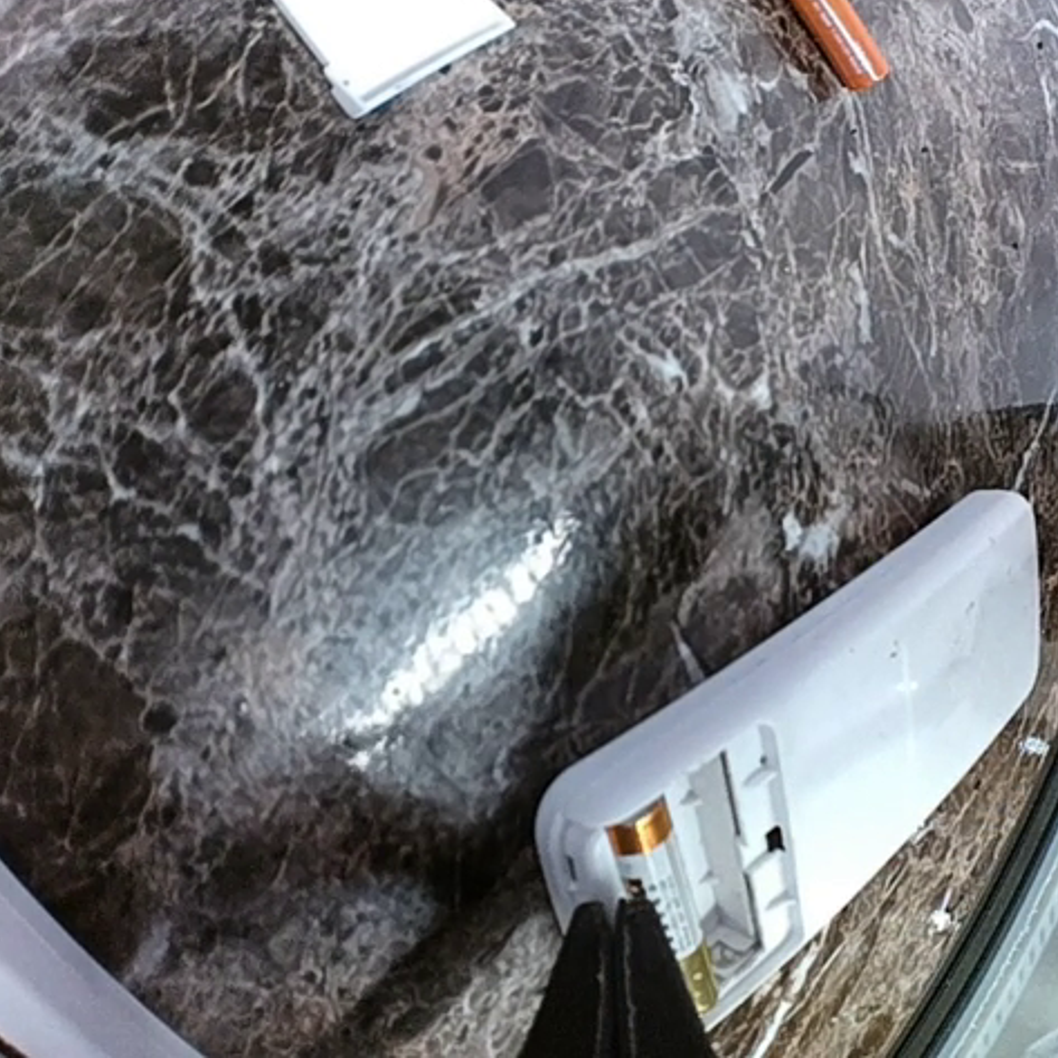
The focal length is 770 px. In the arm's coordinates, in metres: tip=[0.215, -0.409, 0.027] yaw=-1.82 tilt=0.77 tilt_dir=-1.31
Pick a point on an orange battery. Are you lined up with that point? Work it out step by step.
Orange battery: at (833, 16)
Where the gripper would land if lowered straight down: (556, 891)
Gap right in the picture: about 0.060 m
Gap up in the picture: about 0.148 m
Picture right, in the arm's axes = (cos(yaw), sin(yaw)) = (cos(-1.82), sin(-1.82)) = (-0.247, -0.969)
Picture up, in the arm's axes = (-sin(yaw), cos(yaw)) = (0.969, -0.247)
Move = gap right * picture right + gap up * picture up = 0.060 * (-0.247, -0.969) + 0.148 * (0.969, -0.247) = (0.129, -0.095) m
New position = tip + move = (0.215, -0.409) + (0.129, -0.095) = (0.344, -0.504) m
Distance to move = sqrt(0.129^2 + (-0.095)^2) = 0.160 m
Lined up (within 0.02 m)? 0.160 >= 0.02, so no
